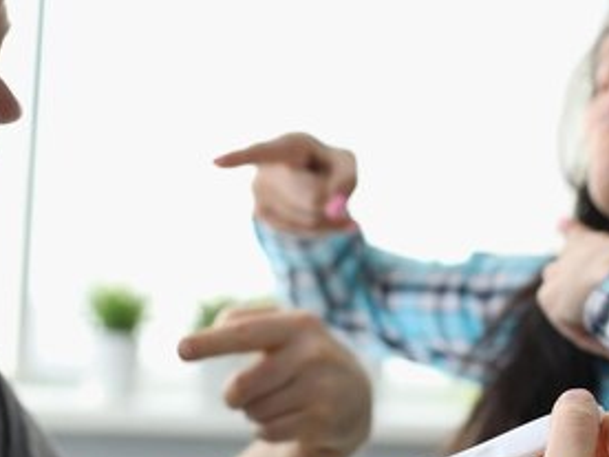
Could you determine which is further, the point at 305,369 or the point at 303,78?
the point at 303,78

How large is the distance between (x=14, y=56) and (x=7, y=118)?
171 cm

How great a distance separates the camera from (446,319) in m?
1.63

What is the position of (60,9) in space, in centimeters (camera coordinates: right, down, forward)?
(-39, -35, 290)

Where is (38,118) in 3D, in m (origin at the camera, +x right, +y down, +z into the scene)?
(-0.42, -0.18, 2.86)

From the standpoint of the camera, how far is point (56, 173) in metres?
2.93

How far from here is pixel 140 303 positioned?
2.84 metres

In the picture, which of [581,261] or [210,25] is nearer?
[581,261]

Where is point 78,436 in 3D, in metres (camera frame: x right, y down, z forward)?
(-0.35, 0.32, 2.71)

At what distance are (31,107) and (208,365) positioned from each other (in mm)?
497

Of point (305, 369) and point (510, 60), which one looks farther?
point (510, 60)

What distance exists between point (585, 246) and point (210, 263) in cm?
170

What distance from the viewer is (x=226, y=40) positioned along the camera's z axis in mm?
2968

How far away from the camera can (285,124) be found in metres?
2.98

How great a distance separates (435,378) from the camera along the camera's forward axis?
3.12 m

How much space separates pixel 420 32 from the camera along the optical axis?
3.05m

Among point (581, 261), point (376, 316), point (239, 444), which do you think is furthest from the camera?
point (239, 444)

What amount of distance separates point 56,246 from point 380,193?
1.81 ft

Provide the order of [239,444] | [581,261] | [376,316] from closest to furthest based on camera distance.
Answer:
[581,261] < [376,316] < [239,444]

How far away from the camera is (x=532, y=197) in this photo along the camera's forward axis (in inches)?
122

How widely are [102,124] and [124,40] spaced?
142mm

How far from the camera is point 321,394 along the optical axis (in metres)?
1.35

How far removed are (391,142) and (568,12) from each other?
15.5 inches
